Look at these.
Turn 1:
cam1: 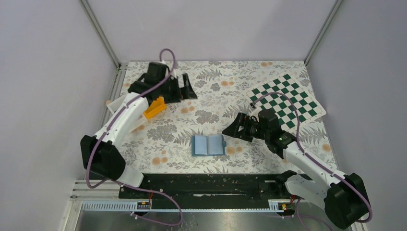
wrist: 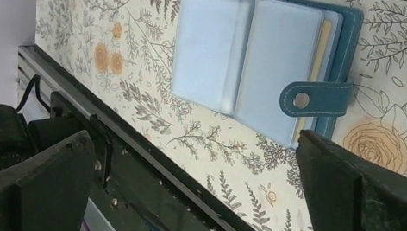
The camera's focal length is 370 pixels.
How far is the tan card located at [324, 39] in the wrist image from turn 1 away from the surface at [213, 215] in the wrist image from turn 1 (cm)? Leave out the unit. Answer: 19.7
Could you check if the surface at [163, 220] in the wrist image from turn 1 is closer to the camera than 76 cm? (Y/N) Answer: Y.
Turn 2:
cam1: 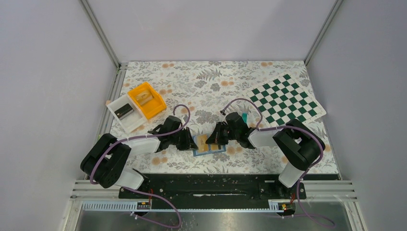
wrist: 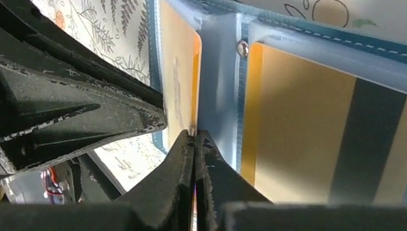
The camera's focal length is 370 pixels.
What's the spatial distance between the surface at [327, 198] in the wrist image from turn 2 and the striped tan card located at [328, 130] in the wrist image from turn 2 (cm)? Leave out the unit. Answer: 2.5
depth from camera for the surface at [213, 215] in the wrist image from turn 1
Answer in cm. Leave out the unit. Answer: 35.5
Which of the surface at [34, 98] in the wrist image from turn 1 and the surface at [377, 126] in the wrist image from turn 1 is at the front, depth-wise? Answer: surface at [377, 126] in the wrist image from turn 1
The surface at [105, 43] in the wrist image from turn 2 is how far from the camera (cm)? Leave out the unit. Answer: 24.8
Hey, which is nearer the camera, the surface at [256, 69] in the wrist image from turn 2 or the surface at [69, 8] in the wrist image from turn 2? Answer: surface at [256, 69] in the wrist image from turn 2
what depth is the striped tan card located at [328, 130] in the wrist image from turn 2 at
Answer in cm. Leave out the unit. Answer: 11.7
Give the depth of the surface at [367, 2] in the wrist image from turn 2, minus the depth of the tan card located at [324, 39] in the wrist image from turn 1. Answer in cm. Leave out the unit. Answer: -12.5
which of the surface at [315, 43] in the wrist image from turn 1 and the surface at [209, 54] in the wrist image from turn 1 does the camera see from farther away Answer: surface at [209, 54] in the wrist image from turn 1
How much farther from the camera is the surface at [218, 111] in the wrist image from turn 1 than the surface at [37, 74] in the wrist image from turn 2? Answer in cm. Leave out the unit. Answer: 15.0
